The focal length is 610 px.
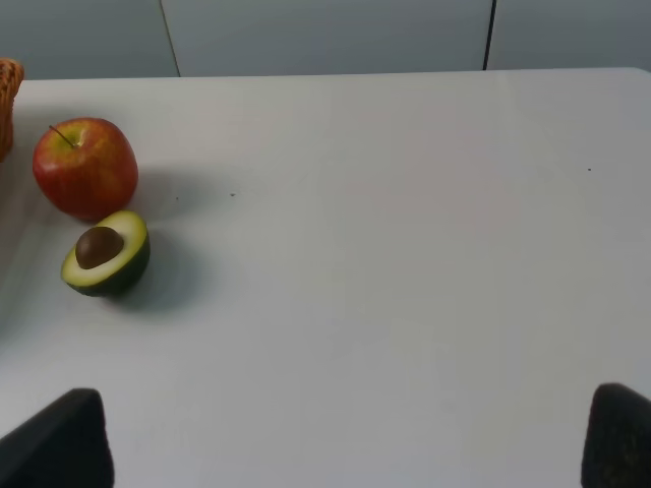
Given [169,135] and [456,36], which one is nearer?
[169,135]

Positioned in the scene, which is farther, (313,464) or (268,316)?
(268,316)

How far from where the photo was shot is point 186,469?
37.5 centimetres

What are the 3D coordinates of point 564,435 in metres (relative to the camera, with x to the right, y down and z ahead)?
(0.146, 0.114, 0.375)

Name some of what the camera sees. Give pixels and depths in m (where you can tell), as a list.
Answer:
- white table (407, 254): 0.486 m
- apple (85, 168): 0.490 m
- basket (7, 103)

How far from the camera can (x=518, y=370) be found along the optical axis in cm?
40.8

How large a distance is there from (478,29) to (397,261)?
0.40m

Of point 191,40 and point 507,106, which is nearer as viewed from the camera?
point 507,106

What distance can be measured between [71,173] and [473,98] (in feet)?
1.27

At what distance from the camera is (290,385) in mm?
412

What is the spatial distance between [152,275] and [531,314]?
0.953 feet

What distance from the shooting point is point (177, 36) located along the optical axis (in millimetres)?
793

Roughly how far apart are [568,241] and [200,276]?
29.0 cm

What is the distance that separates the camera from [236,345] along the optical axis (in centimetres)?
43.8

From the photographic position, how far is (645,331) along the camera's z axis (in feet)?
1.39

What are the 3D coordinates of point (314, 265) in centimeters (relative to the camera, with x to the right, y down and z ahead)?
(-0.7, 1.4, 48.5)

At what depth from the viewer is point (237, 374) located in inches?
16.56

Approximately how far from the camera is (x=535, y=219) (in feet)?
1.65
